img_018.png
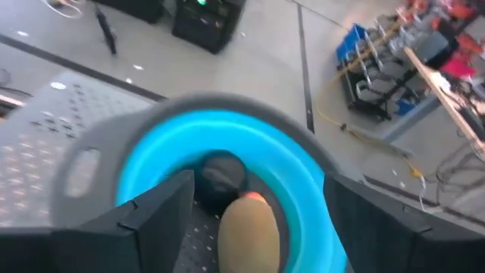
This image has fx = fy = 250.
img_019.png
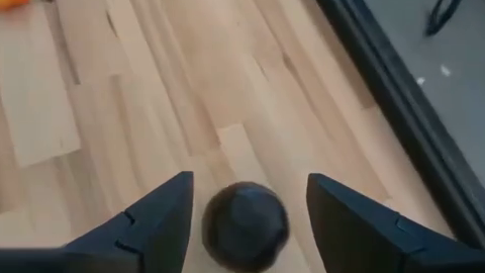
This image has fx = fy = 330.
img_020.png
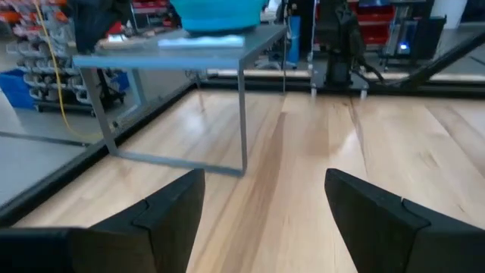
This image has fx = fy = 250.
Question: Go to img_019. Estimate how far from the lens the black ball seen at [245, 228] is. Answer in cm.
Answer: 19 cm.

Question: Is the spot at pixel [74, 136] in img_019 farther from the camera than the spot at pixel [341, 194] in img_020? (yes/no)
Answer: Yes.

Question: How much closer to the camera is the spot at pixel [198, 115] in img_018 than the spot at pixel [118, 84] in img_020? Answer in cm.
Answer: 283 cm.

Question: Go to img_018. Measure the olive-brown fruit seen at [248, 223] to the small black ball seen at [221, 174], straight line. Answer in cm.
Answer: 5 cm.

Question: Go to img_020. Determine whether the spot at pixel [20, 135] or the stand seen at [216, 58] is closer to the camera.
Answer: The stand seen at [216, 58].

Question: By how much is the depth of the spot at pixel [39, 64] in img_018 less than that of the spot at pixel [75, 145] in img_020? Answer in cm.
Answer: 63 cm.

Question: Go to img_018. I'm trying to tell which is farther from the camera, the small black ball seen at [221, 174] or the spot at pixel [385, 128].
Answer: The spot at pixel [385, 128].

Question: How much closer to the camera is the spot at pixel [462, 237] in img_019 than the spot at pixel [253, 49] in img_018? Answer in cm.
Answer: 239 cm.

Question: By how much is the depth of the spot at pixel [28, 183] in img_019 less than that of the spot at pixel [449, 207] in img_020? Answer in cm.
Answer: 5 cm.

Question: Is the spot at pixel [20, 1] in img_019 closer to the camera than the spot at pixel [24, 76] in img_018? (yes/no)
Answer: Yes.

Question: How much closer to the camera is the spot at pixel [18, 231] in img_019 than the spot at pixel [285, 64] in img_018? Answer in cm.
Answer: 254 cm.

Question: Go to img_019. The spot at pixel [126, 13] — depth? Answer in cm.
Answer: 27 cm.

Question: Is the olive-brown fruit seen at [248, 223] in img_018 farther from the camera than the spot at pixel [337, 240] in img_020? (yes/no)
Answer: No.

